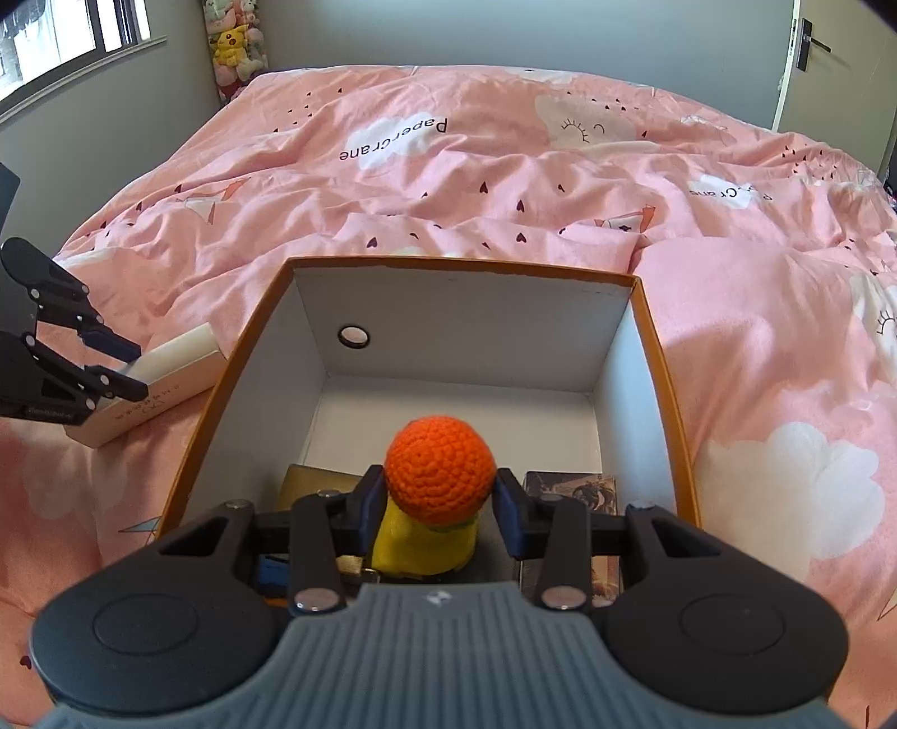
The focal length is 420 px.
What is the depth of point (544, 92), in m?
0.596
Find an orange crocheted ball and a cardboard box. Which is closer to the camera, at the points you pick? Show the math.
Orange crocheted ball: at (440, 466), depth ≈ 12.6 cm
Cardboard box: at (549, 358), depth ≈ 28.7 cm
Depths: 12.6 < 28.7
Closer to the camera: orange crocheted ball
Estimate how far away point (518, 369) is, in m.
0.300
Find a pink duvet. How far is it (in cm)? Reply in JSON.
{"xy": [341, 148], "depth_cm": 56.8}
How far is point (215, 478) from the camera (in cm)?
17.8
